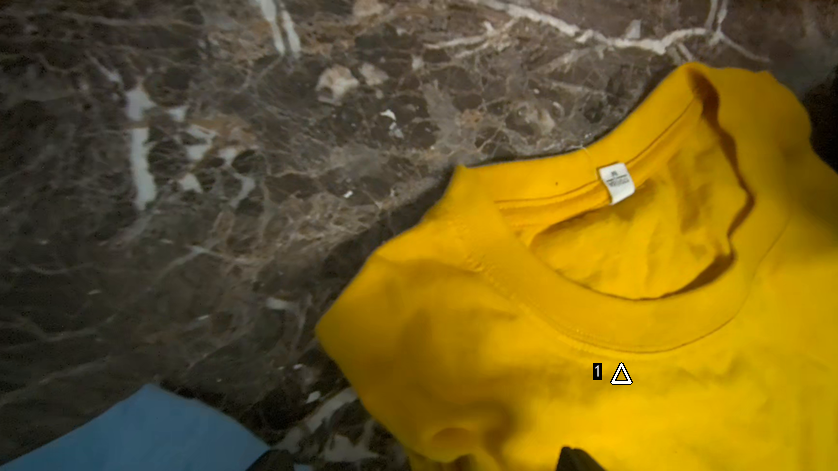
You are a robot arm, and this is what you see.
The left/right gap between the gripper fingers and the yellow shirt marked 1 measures 0.08 m to the right.
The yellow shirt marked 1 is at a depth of 0.13 m.
